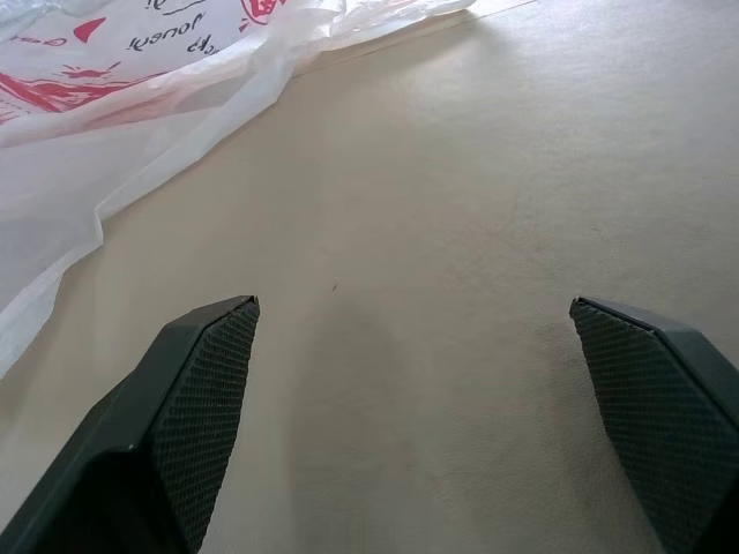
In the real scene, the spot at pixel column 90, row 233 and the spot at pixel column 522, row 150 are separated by 18.2cm, point to point.
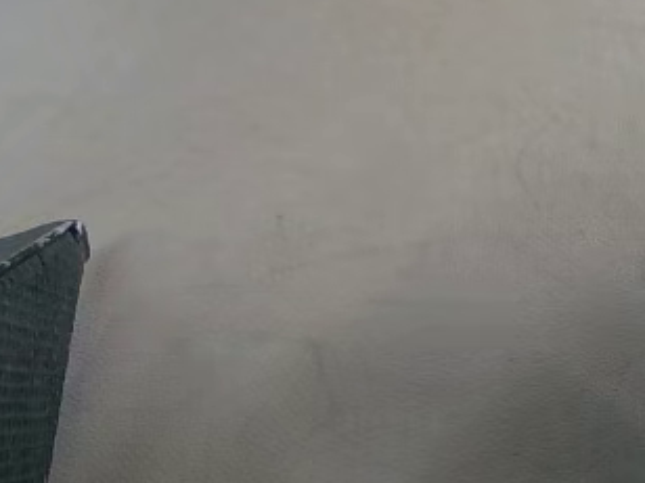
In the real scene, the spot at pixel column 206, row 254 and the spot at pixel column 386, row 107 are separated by 3.8cm, point to point.
